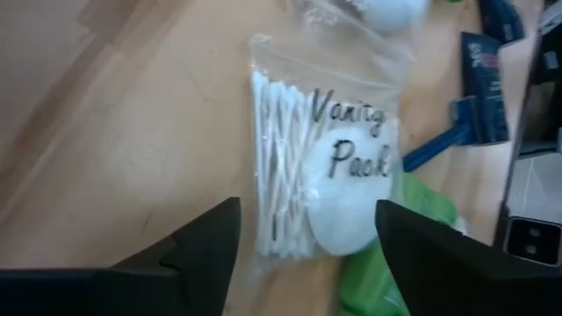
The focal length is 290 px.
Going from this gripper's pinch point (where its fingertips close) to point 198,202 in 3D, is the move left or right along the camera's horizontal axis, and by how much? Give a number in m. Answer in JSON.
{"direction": "left", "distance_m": 0.043}

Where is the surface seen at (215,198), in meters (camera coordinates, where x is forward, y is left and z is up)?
(0.115, 0.027, -0.015)

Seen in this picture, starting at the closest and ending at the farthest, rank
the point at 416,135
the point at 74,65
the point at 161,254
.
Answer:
the point at 161,254 < the point at 74,65 < the point at 416,135

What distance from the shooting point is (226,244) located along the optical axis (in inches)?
3.44

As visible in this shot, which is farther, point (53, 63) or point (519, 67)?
point (519, 67)

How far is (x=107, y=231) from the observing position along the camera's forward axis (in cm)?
9.3

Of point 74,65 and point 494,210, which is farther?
point 494,210

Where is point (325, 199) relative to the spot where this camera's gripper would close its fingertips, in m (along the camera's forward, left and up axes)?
(0.034, -0.011, -0.001)

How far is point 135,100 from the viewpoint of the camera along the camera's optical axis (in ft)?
0.32

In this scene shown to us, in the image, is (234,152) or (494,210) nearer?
(234,152)

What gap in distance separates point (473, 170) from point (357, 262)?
0.20 meters

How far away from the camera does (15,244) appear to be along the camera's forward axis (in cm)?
7.9

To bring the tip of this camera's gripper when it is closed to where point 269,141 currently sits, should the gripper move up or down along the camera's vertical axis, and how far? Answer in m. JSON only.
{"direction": "up", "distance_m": 0.028}

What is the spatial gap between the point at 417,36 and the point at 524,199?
0.28 metres

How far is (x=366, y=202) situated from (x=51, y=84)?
0.464 feet

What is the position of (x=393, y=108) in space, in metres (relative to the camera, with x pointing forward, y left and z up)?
(0.188, -0.073, 0.035)

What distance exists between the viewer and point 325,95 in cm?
15.0

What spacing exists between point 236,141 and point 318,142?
0.147ft

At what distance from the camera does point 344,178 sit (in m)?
0.15

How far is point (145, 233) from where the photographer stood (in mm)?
99

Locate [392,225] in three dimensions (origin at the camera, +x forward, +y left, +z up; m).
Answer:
(0.093, -0.036, -0.021)

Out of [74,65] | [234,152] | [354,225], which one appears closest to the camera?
[74,65]

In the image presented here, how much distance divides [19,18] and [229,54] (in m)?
0.06

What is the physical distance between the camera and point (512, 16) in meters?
0.26

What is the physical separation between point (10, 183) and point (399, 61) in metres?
0.20

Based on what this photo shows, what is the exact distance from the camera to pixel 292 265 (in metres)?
0.14

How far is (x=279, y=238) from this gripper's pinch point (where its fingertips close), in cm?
3.3
